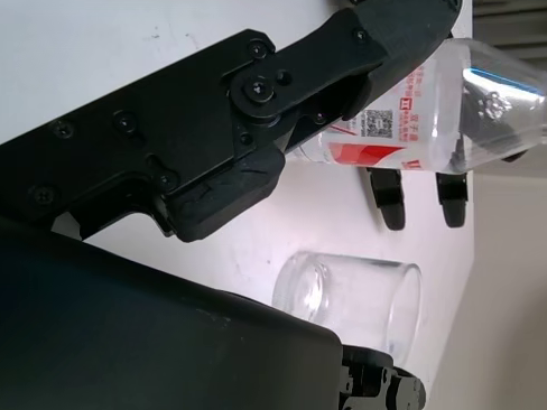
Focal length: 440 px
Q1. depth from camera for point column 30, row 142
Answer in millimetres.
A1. 67 mm.

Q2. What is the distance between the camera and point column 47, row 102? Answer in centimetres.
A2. 15.4 cm.

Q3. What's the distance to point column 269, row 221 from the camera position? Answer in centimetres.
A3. 27.9 cm.

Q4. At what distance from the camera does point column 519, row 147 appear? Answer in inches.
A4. 6.0 in.

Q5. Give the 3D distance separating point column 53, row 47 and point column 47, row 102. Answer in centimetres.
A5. 1.8 cm.

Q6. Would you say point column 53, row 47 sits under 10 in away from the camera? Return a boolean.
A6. True

